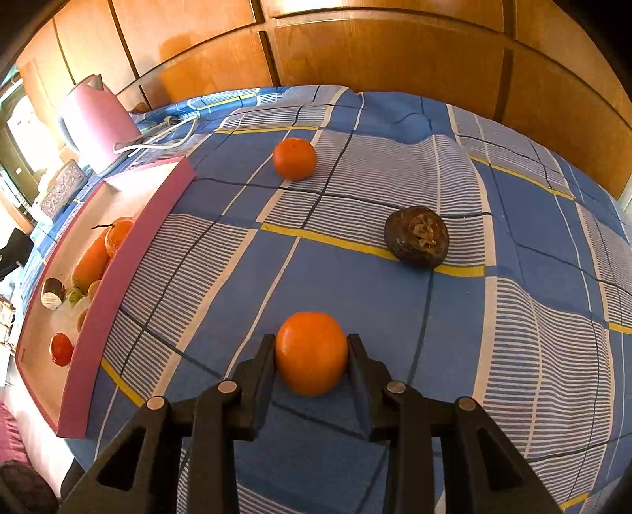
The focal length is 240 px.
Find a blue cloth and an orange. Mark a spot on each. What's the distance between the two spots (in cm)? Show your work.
Blue cloth: at (229, 291), depth ~ 15.3 cm
Orange: at (310, 352), depth ~ 9.9 cm
Difference in the image plane ~ 5.8 cm
Depth difference = 15.3 - 9.9 = 5.4 cm
Total distance = sqrt(difference in the image plane**2 + depth difference**2) = sqrt(5.8**2 + 5.4**2) = 7.9 cm
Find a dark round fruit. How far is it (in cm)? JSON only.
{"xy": [415, 233], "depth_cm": 13.4}
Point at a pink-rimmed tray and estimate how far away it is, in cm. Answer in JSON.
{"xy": [145, 193], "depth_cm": 24.0}
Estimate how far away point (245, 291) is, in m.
0.152
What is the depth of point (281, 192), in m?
0.203
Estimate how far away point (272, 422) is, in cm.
10.6
